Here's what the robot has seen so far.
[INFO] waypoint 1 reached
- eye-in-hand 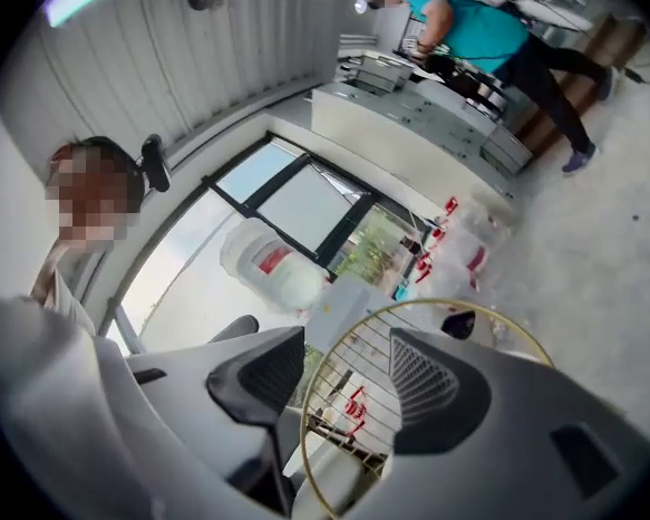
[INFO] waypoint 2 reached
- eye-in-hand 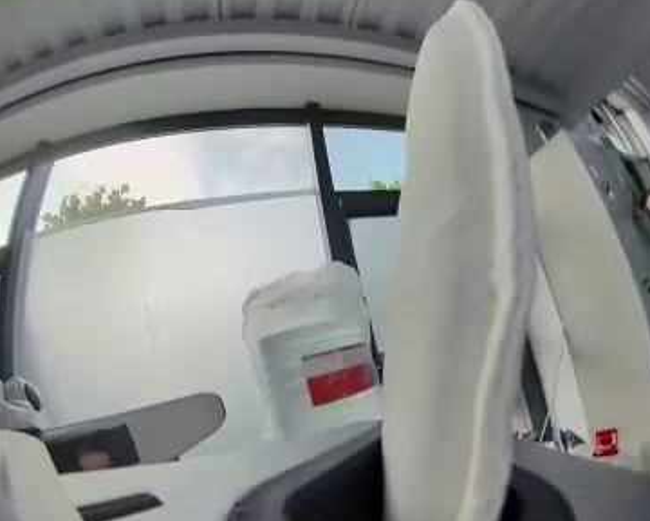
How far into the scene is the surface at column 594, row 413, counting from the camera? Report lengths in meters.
0.69 metres
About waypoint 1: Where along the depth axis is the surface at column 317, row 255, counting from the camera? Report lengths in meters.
1.26 metres
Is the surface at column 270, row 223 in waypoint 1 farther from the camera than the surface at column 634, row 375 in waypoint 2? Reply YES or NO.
YES
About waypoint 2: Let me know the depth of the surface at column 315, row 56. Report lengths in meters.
1.34 metres
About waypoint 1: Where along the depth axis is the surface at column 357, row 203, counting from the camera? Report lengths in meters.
1.41 metres
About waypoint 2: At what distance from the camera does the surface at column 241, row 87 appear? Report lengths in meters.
1.38 metres
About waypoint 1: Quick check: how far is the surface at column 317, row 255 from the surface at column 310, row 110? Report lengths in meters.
1.60 metres
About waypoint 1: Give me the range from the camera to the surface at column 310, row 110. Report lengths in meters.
1.43 metres
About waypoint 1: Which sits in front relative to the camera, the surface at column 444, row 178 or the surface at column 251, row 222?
the surface at column 251, row 222
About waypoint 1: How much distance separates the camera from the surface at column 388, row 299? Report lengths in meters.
0.59 metres
